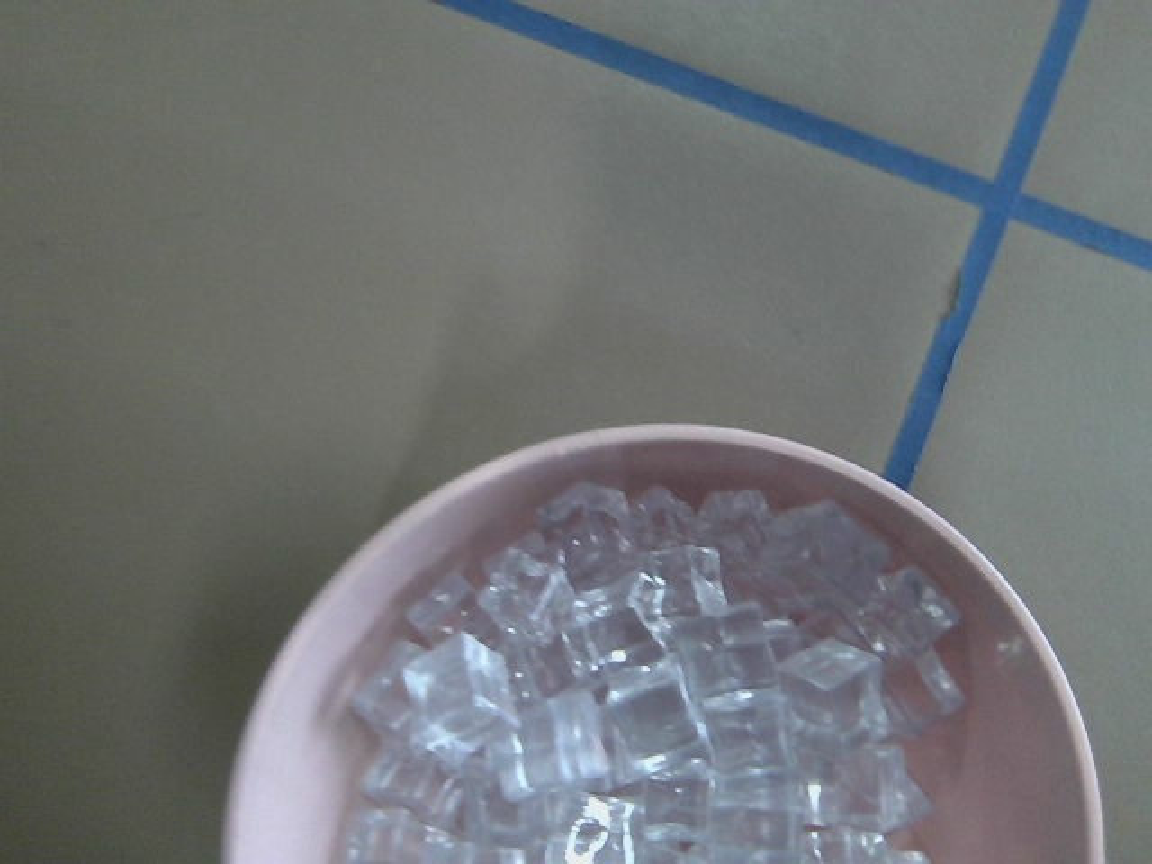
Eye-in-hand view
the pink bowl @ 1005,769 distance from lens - 8.5 in
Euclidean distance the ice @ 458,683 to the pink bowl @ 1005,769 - 5.7 in
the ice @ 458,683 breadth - 1.1 in
